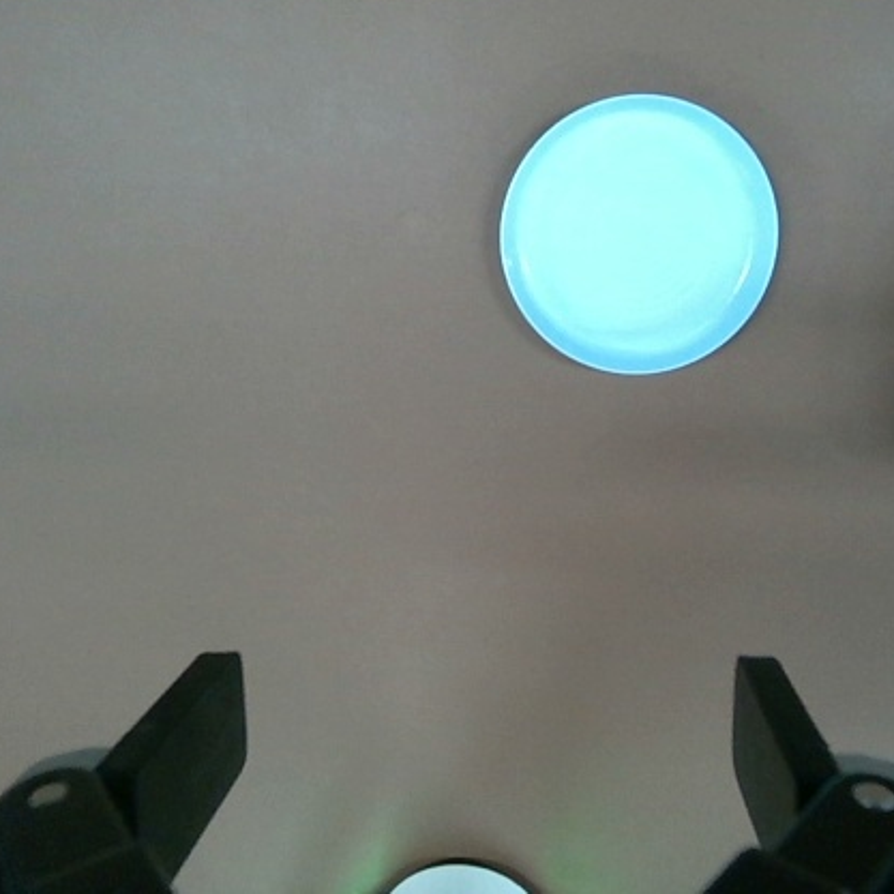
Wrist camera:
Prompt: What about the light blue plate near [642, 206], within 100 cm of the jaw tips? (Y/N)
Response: Y

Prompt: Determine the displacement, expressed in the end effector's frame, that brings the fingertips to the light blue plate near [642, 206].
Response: right 7.8 cm, up 15.0 cm and forward 41.2 cm

